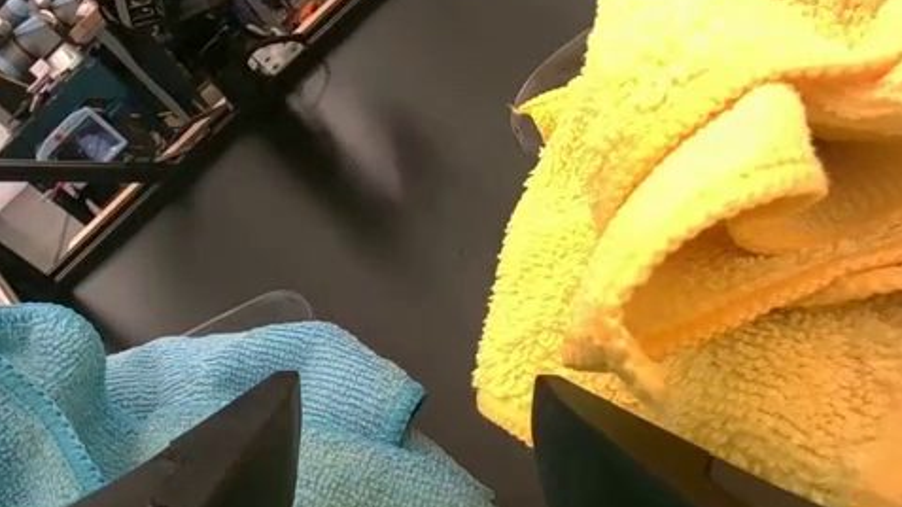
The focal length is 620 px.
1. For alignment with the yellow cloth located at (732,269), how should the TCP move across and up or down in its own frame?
0.041 meters right, 0.029 meters up
